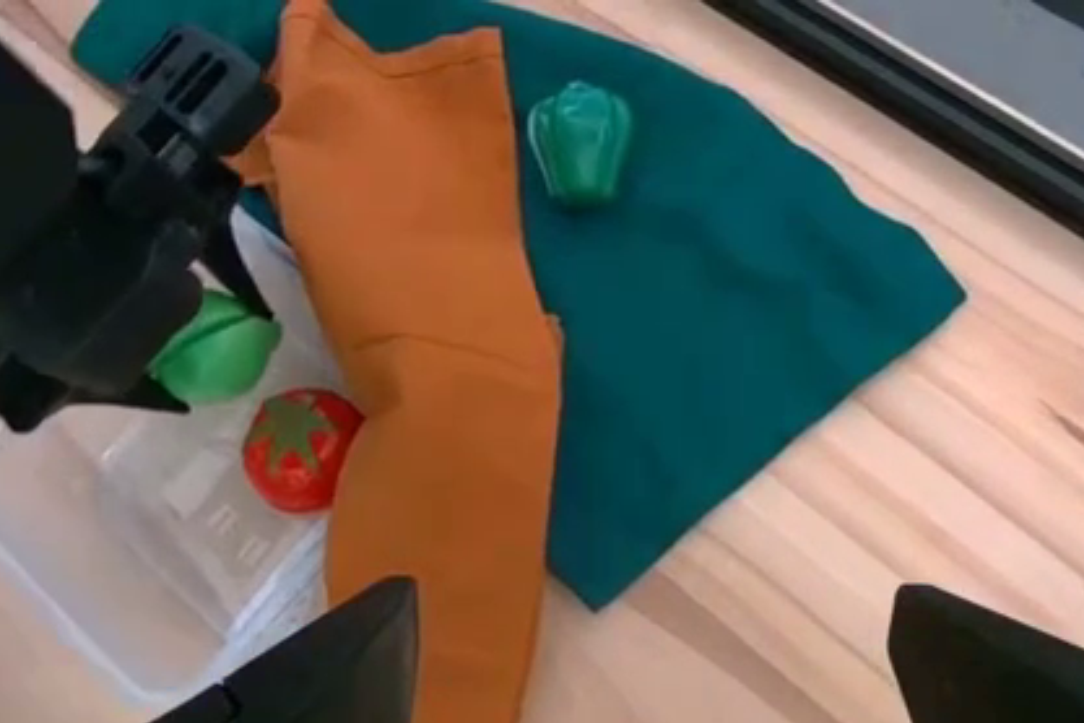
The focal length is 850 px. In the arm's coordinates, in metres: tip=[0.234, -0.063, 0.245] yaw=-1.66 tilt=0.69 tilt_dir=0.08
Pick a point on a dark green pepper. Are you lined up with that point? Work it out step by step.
Dark green pepper: at (578, 139)
Where the gripper would land if lowered straight down: (681, 712)
Offset right in the image ≈ -0.037 m
Offset up in the image ≈ 0.253 m
Image right, in the arm's axes = (cos(yaw), sin(yaw)) = (cos(-1.66), sin(-1.66)) = (-0.089, -0.996)
Image up, in the arm's axes = (-sin(yaw), cos(yaw)) = (0.996, -0.089)
Move = offset right × image right + offset up × image up = -0.037 × (-0.089, -0.996) + 0.253 × (0.996, -0.089) = (0.255, 0.014) m
Target = tip + move = (0.234, -0.063) + (0.255, 0.014) = (0.489, -0.049) m
Length of the move = √(0.255² + 0.014²) = 0.255 m
Lined up (within 0.02 m)? 0.255 ≥ 0.02, so no
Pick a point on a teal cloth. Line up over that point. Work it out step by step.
Teal cloth: at (747, 287)
Where the gripper would land if lowered straight down: (681, 712)
Offset right in the image ≈ 0.038 m
Offset up in the image ≈ 0.191 m
Image right, in the arm's axes = (cos(yaw), sin(yaw)) = (cos(-1.66), sin(-1.66)) = (-0.089, -0.996)
Image up, in the arm's axes = (-sin(yaw), cos(yaw)) = (0.996, -0.089)
Move = offset right × image right + offset up × image up = 0.038 × (-0.089, -0.996) + 0.191 × (0.996, -0.089) = (0.187, -0.055) m
Target = tip + move = (0.234, -0.063) + (0.187, -0.055) = (0.421, -0.118) m
Length of the move = √(0.187² + (-0.055)²) = 0.195 m
Already lined up (within 0.02 m)? 0.195 ≥ 0.02, so no
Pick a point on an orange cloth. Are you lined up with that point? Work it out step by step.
Orange cloth: at (438, 391)
Where the gripper would land if lowered straight down: (681, 712)
Offset right in the image ≈ -0.083 m
Offset up in the image ≈ 0.110 m
Image right, in the arm's axes = (cos(yaw), sin(yaw)) = (cos(-1.66), sin(-1.66)) = (-0.089, -0.996)
Image up, in the arm's axes = (-sin(yaw), cos(yaw)) = (0.996, -0.089)
Move = offset right × image right + offset up × image up = -0.083 × (-0.089, -0.996) + 0.110 × (0.996, -0.089) = (0.117, 0.073) m
Target = tip + move = (0.234, -0.063) + (0.117, 0.073) = (0.351, 0.010) m
Length of the move = √(0.117² + 0.073²) = 0.138 m
Lined up (within 0.02 m)? 0.138 ≥ 0.02, so no
